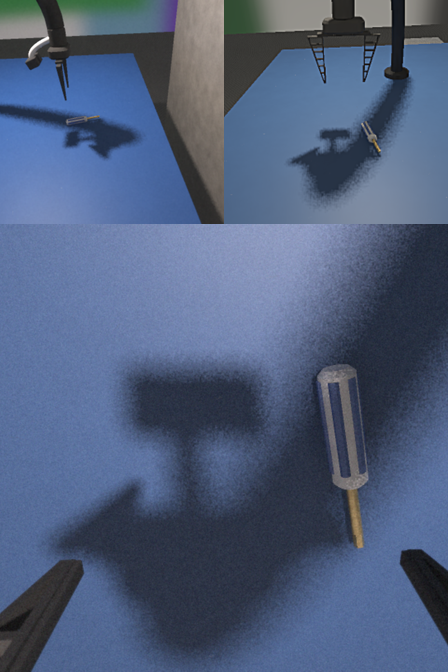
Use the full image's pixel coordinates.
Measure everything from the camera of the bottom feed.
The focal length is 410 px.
Query: How far do I need to slide sideways to line up with the screwdriver located at column 344, row 436 in cm?
Result: That's 5.5 centimetres to the right.
Query: How much reach is still needed along the approach axis to get level with the screwdriver located at column 344, row 436 in cm?
Result: Roughly 11.7 centimetres ahead of the tips.
